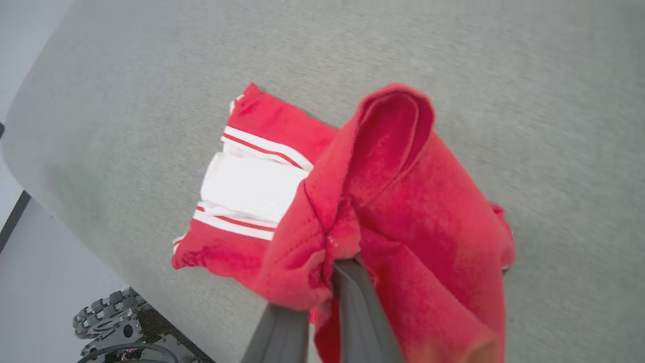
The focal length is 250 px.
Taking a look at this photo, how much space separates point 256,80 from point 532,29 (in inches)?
10.60

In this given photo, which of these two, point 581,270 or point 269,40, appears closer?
point 581,270

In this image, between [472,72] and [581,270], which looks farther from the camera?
[472,72]

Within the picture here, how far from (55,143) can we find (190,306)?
30.5 centimetres

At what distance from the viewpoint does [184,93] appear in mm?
278

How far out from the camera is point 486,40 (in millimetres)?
224

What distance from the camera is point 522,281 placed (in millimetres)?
177

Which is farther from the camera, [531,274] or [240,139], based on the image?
[240,139]

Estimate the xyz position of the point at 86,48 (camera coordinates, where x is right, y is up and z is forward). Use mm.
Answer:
(-349, 197, 352)

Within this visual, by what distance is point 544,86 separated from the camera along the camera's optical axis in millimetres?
204

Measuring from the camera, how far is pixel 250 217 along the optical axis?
0.718 feet

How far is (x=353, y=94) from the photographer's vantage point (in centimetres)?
23.2

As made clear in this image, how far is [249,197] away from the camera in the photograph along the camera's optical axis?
0.219m

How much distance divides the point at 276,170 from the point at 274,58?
0.128 meters

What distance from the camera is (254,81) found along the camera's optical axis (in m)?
0.259

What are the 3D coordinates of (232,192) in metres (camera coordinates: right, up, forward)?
(-0.080, -0.011, 0.223)

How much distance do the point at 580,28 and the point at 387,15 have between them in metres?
0.179
